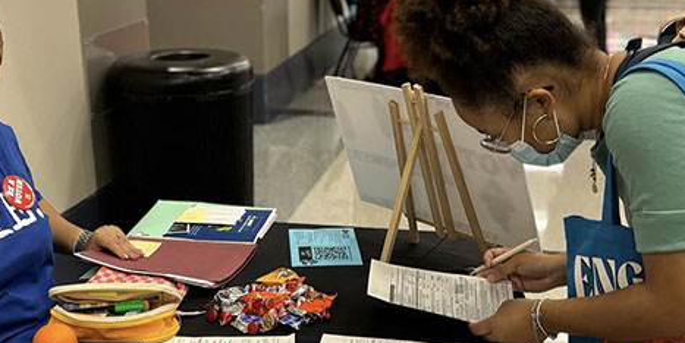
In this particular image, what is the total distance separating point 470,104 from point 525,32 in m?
0.15

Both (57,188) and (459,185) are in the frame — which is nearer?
(459,185)

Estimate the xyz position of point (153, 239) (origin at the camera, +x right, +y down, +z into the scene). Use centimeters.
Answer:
(-43, 16, 187)

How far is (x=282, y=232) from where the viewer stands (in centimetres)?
198

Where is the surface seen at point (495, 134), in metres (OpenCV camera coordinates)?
(0.25, -0.06, 1.36)

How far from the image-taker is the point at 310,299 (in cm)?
157

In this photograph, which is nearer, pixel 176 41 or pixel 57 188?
pixel 57 188

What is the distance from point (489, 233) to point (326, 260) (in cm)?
37

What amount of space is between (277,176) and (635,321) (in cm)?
361

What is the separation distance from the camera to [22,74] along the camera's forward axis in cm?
280

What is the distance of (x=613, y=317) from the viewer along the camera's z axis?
3.99ft

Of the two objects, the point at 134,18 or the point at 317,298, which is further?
the point at 134,18

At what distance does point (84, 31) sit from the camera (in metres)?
3.23

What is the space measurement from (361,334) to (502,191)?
49 cm

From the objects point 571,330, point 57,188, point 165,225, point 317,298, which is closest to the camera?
point 571,330

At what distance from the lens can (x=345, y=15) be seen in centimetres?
709

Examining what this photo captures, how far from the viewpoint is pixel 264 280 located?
65.5 inches

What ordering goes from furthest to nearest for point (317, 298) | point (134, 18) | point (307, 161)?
point (307, 161), point (134, 18), point (317, 298)

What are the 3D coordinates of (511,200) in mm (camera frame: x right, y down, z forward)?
(353, 60, 1759)

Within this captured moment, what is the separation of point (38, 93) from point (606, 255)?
7.38 feet

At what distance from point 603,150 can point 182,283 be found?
0.84 metres

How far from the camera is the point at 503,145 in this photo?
1.38 m

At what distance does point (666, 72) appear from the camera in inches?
44.5
